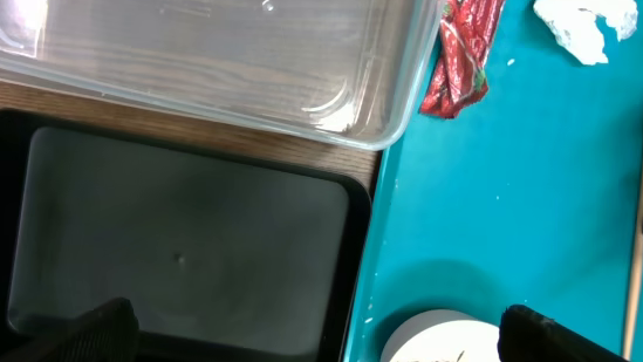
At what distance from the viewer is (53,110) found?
28.7 centimetres

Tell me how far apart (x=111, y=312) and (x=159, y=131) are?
23.3 centimetres

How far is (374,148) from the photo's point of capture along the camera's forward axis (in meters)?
0.200

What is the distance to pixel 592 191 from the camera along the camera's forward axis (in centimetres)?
31.7

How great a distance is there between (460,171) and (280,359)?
8.49 inches

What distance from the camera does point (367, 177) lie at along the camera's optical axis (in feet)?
1.010

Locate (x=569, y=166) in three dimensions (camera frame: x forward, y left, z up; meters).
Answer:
(0.314, -0.205, 0.012)

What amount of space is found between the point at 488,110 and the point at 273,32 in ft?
0.592

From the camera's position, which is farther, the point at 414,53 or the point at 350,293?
the point at 350,293

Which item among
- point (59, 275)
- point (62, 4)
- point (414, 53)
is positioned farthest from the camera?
point (59, 275)

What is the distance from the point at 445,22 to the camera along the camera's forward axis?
27.8 centimetres

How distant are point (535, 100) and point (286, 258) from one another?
9.41 inches

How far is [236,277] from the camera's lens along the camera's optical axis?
1.012ft

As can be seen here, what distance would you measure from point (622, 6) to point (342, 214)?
0.829ft

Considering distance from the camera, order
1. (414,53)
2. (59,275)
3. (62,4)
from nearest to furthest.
(414,53)
(62,4)
(59,275)

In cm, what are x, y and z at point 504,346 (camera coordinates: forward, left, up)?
(9.4, -4.5, -4.1)

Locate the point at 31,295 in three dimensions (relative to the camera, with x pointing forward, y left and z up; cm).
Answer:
(29.9, 23.2, -9.2)

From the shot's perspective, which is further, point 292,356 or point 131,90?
point 292,356

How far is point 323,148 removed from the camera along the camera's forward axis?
304mm

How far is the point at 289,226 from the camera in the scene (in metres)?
0.307

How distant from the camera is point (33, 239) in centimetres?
29.5

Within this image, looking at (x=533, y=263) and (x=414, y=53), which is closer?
(x=414, y=53)

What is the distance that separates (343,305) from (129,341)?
0.233m
